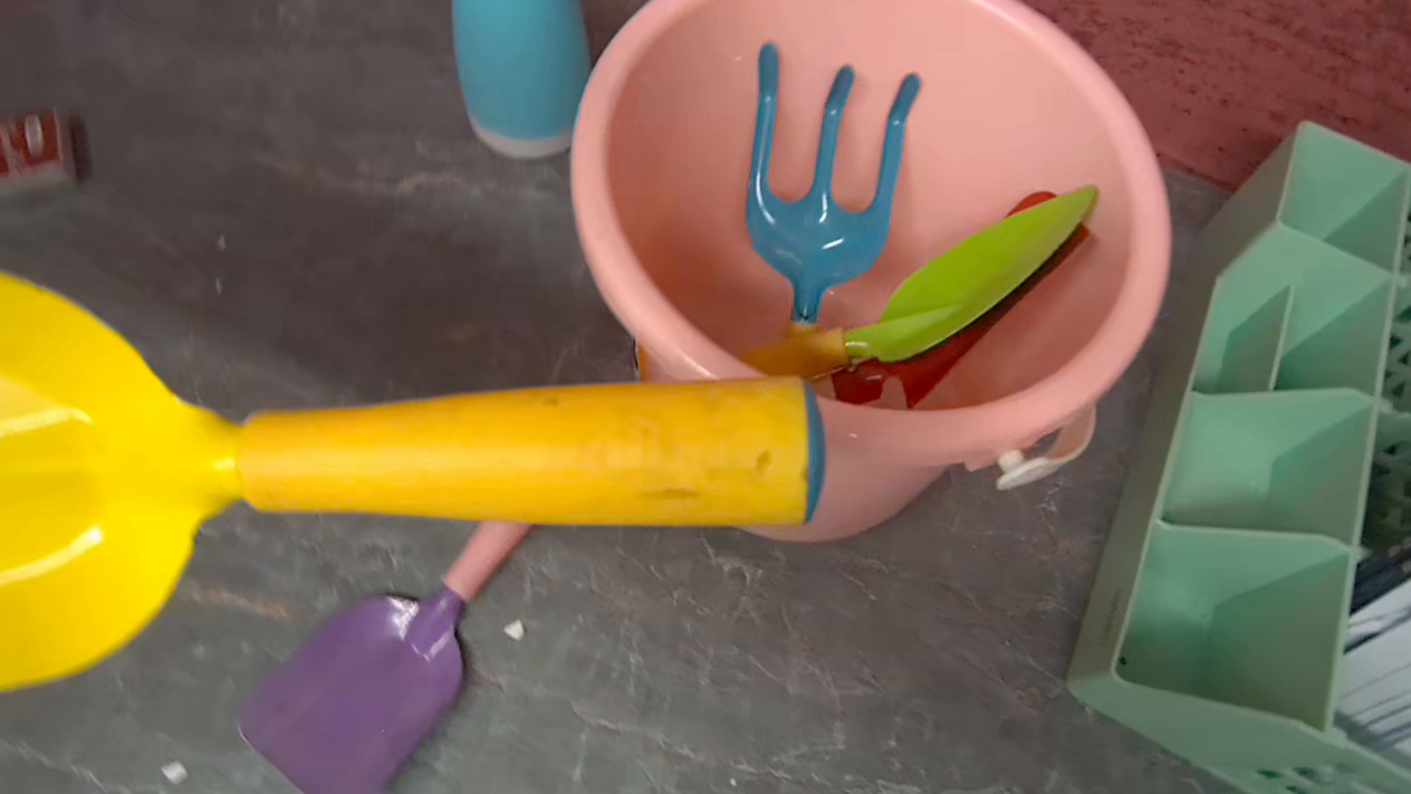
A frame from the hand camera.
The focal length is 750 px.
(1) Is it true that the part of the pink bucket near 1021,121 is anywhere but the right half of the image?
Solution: no
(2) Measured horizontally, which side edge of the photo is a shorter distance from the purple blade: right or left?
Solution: left
